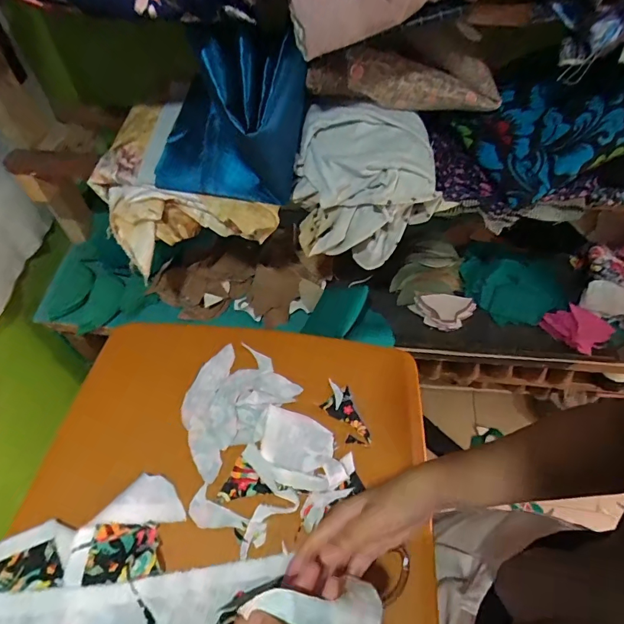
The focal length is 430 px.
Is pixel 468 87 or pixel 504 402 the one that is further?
pixel 504 402

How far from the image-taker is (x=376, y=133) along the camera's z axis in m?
0.548

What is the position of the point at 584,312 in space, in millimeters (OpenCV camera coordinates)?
(487, 2, 764)

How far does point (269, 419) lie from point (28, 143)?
0.596 m

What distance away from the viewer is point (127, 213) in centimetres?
58.3

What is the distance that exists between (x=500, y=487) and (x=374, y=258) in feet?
1.085

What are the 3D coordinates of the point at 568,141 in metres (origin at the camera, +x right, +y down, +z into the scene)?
(0.313, -0.207, 0.520)

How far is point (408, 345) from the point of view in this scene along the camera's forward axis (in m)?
0.748

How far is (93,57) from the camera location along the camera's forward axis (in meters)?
0.691

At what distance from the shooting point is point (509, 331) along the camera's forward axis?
76.0cm

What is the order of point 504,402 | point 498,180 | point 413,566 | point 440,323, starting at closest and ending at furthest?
point 413,566 < point 498,180 < point 440,323 < point 504,402

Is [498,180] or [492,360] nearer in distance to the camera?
[498,180]

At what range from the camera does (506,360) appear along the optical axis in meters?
0.772

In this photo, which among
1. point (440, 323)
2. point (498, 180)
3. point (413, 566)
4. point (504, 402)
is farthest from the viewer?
point (504, 402)

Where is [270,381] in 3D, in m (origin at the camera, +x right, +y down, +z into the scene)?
(-0.058, 0.098, 0.605)

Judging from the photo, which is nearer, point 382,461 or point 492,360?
point 382,461

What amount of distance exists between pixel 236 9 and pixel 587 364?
761 millimetres

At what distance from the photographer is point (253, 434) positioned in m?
0.563

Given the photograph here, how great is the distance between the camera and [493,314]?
771mm

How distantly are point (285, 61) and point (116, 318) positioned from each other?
0.510m

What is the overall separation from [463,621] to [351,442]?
0.217m

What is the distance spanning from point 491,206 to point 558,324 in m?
0.314

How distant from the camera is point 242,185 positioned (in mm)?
552
